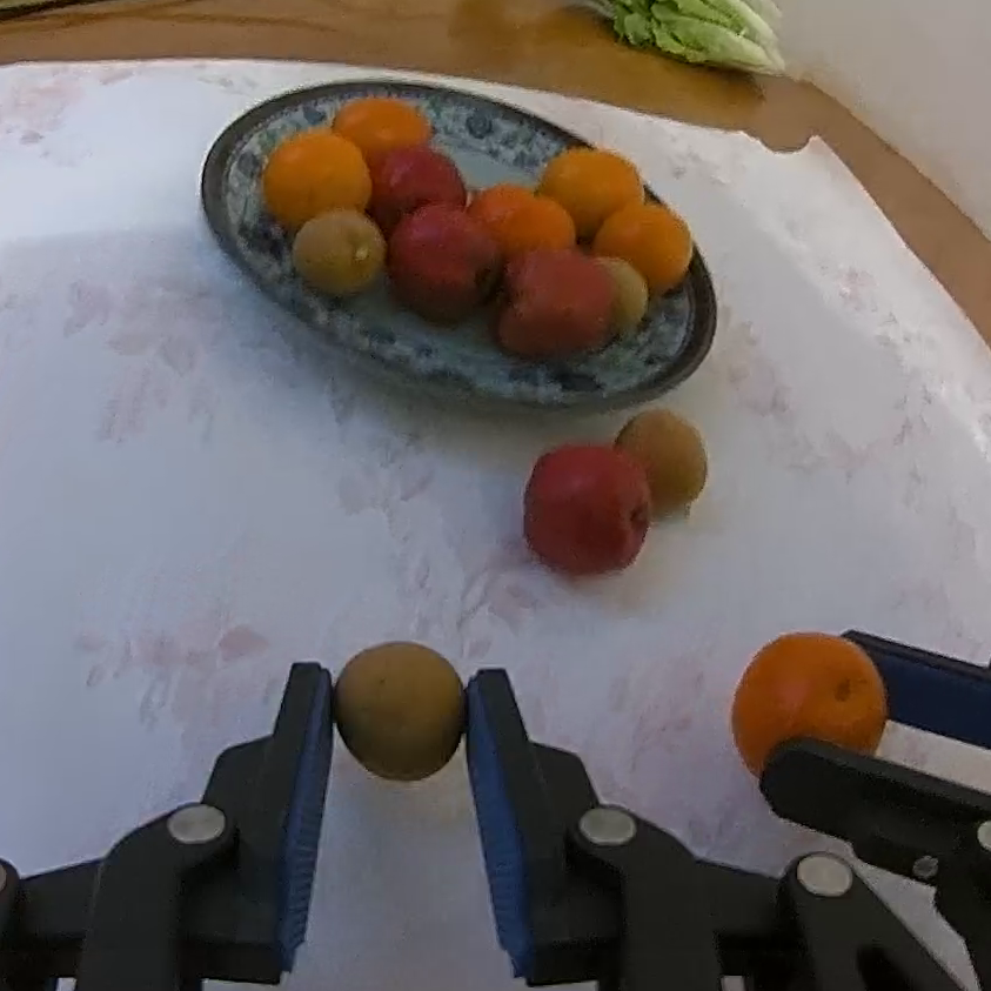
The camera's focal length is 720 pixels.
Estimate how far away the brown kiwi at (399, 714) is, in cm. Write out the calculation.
Actual size: about 2.4 cm
Opposite edges: (399, 642), (399, 782)
Apparent size = 782 - 642 = 140 px
Distance = focal length * actual size / apparent size = 720 * 2.4 / 140 = 12.3 cm
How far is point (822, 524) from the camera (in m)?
0.21
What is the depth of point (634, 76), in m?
0.41
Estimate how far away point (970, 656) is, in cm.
19.4
